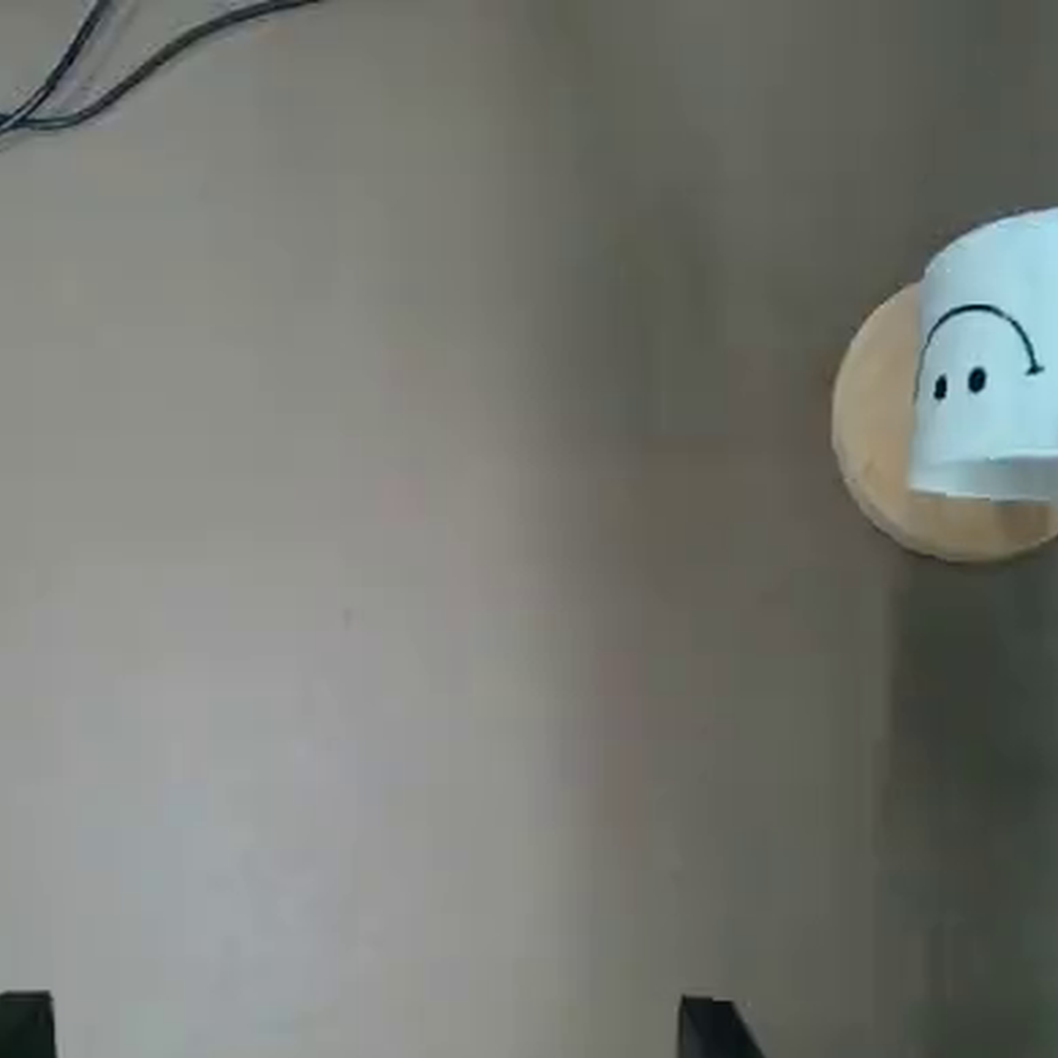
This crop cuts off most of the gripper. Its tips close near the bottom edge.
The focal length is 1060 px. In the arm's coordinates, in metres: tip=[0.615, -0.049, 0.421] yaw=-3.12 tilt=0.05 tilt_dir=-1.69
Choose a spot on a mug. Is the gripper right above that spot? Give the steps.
Mug: pixel (1032, 409)
Where the gripper would land: (421, 705)
Offset right in the image ~ 0.215 m
Offset up in the image ~ 0.122 m
Image right, in the arm's axes = (cos(yaw), sin(yaw)) = (cos(-3.12), sin(-3.12)) = (-1.000, -0.022)
Image up, in the arm's axes = (-sin(yaw), cos(yaw)) = (0.022, -1.000)
Move = offset right * image right + offset up * image up = 0.215 * (-1.000, -0.022) + 0.122 * (0.022, -1.000) = (-0.212, -0.127) m
New position = tip + move = (0.615, -0.049) + (-0.212, -0.127) = (0.403, -0.176) m
Distance to move = sqrt((-0.212)**2 + (-0.127)**2) = 0.247 m
Lined up (within 0.02 m)? 0.247 >= 0.02, so no
